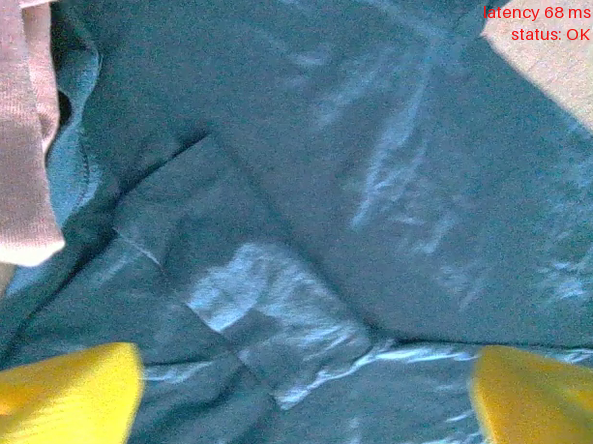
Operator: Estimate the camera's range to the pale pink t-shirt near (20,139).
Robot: 0.11 meters
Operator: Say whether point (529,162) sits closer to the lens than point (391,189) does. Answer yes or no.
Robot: no
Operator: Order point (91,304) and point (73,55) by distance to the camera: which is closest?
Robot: point (73,55)
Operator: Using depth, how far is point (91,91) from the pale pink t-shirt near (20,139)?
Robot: 0.08 meters
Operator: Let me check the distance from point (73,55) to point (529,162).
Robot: 0.34 meters
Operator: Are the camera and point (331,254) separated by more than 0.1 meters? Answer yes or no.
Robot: yes
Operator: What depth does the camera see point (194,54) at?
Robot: 0.19 meters
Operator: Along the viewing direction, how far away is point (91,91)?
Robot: 0.17 meters
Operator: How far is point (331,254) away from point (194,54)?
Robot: 0.14 meters
